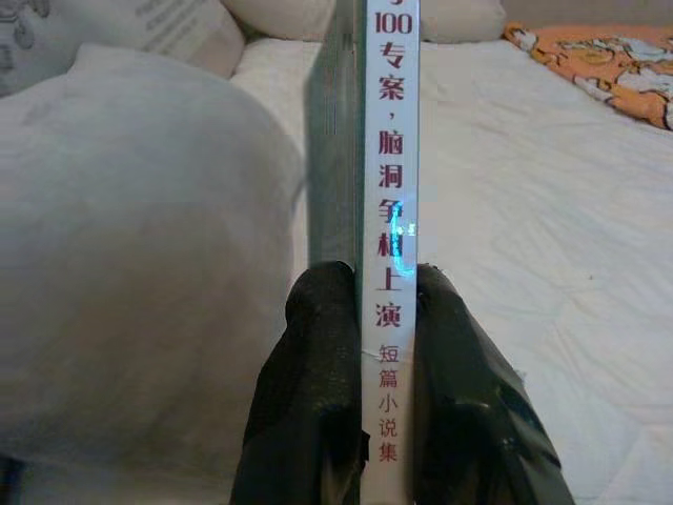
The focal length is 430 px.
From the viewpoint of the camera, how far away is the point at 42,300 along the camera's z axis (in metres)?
0.192

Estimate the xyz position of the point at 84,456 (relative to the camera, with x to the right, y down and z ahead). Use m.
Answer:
(-0.119, 0.093, 0.200)

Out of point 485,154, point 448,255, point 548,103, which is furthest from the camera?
point 548,103

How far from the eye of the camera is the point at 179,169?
0.278 m

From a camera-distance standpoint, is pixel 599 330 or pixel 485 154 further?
pixel 485 154

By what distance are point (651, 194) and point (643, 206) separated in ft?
0.131

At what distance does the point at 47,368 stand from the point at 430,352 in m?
0.190

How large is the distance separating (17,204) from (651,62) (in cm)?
122.2

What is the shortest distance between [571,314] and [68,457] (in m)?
0.383

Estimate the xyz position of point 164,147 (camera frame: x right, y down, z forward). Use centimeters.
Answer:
(-11.5, -7.1, 28.2)

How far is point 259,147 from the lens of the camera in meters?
0.371

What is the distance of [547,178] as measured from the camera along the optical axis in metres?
0.573

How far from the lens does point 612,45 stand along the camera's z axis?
1.069 meters

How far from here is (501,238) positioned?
0.464 metres

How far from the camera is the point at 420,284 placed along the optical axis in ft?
0.259

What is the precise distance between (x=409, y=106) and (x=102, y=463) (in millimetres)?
222

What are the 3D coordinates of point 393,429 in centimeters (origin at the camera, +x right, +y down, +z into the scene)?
(0.9, 2.8, 6.9)

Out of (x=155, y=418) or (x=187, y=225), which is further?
(x=187, y=225)

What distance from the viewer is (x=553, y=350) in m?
0.350

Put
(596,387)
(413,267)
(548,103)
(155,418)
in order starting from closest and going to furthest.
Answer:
(413,267)
(155,418)
(596,387)
(548,103)

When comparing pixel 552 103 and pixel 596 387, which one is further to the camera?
pixel 552 103

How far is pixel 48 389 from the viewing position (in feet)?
0.611

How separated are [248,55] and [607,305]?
846 millimetres
